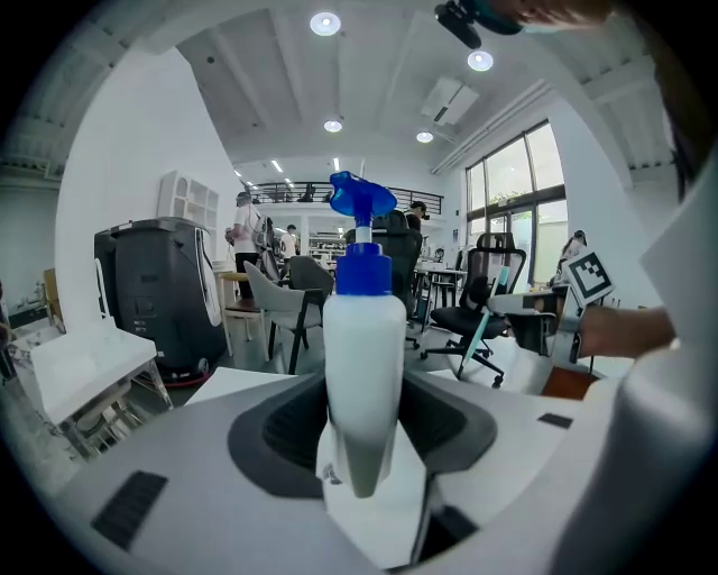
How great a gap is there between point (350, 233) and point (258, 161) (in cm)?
642.6

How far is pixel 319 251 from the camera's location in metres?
5.761

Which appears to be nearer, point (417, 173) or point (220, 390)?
point (220, 390)

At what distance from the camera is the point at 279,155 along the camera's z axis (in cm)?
467.9

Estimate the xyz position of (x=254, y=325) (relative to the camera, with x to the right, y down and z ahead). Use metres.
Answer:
(-1.251, 0.439, 1.804)

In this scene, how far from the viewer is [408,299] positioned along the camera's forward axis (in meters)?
1.171

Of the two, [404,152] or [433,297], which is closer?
[433,297]

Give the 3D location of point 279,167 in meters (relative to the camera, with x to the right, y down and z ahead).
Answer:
(-2.849, -4.335, 5.000)

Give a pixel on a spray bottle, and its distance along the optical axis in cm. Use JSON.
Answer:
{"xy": [365, 361], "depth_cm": 8.3}

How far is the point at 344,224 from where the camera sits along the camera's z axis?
5822mm

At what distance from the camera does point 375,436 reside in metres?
0.086

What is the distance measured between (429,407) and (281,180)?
23.893 feet

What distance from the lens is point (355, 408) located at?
0.281 feet

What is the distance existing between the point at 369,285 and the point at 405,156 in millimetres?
7051

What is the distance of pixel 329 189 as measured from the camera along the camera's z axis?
5.654 meters

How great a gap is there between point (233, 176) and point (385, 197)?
4143mm

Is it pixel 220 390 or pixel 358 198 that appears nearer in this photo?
pixel 358 198

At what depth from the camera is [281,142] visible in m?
4.344
